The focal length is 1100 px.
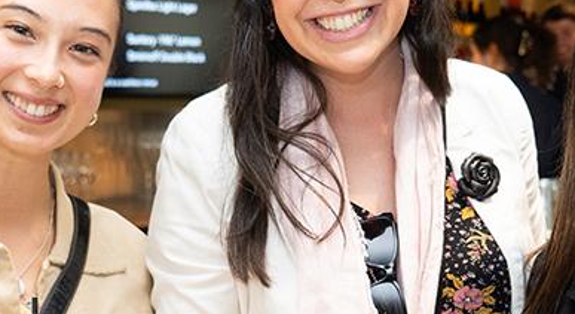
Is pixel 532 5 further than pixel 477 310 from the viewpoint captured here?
Yes

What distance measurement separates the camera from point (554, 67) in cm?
574

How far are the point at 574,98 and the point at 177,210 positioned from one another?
672 mm

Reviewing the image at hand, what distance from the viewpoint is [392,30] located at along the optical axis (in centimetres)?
179

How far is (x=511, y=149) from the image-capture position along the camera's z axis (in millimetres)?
1927

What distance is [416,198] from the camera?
1.80 meters

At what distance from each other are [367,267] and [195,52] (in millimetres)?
4419

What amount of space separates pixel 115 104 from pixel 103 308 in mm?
4232

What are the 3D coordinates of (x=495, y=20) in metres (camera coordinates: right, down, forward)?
(1.09, -0.72, 5.81)

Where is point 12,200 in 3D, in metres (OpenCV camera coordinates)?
(-0.44, 0.07, 1.76)

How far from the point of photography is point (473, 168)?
187 centimetres

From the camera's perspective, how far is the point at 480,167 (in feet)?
6.14

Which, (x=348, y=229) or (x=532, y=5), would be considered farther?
(x=532, y=5)

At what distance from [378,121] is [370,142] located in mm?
45

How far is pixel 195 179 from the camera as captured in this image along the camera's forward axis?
1.81 metres

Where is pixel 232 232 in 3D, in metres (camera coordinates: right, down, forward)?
(-0.09, 0.12, 1.76)

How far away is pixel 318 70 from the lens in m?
1.95

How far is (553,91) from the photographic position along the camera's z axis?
5.79m

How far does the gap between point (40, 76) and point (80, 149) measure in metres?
4.28

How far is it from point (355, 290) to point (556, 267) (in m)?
0.32
